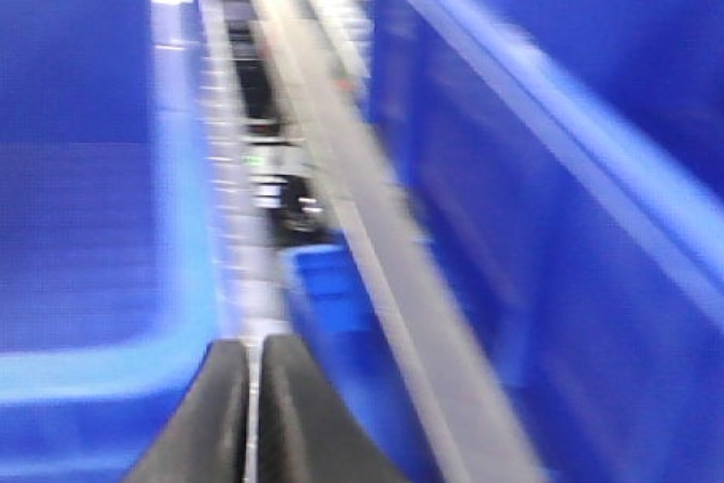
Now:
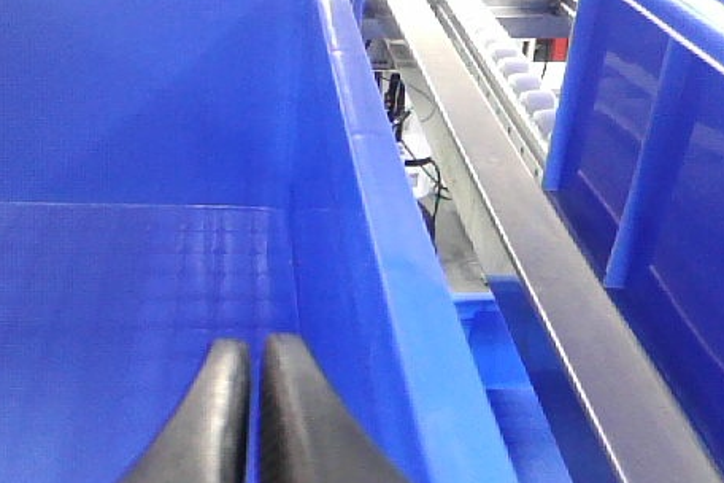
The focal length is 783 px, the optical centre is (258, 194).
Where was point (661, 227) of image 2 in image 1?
[422, 138]
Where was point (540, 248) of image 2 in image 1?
[344, 163]
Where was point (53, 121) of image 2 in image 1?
out of view
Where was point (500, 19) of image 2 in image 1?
[357, 2]
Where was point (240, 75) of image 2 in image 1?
[104, 34]
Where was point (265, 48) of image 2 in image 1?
[123, 12]
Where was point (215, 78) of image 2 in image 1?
[83, 38]
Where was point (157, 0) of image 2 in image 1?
out of view
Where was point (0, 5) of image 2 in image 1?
out of view
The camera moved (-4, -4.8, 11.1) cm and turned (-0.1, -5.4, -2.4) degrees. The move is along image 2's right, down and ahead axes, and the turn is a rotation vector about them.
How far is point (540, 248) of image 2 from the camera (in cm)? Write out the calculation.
Match in image 1: (344, 163)
Lens distortion: small
Corrected for the turn = (344, 163) rotated by (0.1, 5.4, 2.4) degrees = (421, 166)
Parallax in x = 421 - 540 = -119 px
Pixels from centre = 421 - 258 = 163 px
Depth = (focal length × move right - pixels from centre × move ahead) / parallax = (783 × (-4) - 163 × 11.1) / (-119) = (-3132 - 1809.3) / (-119) = -4941.3 / (-119) = 41.5 cm
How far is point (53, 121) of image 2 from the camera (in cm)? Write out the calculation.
Match in image 1: out of view, so can't triangulate
Depth by eye ≈ 45.5 cm
